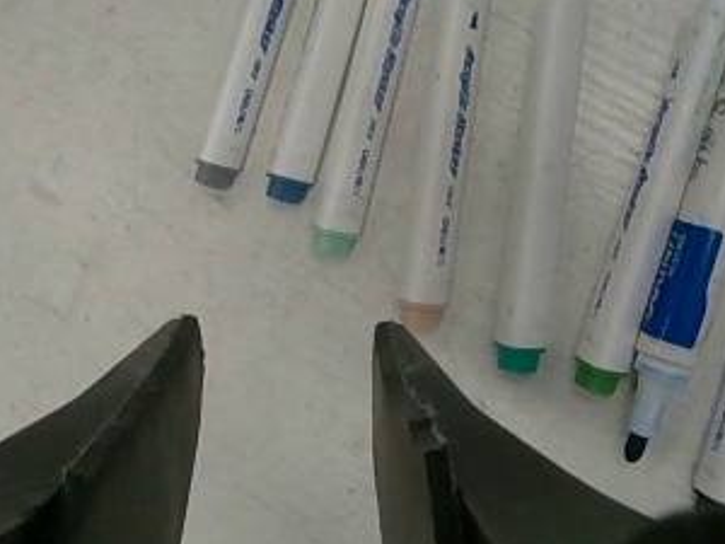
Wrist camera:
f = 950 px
**Find the distance between the spot at pixel (x=515, y=257) and the camera.**
Maybe 24cm.

**Estimate the camera's range to the spot at pixel (x=622, y=252).**
Approximately 23cm.

**What distance is the spot at pixel (x=576, y=443) from the camera at?**
Roughly 24cm from the viewpoint.

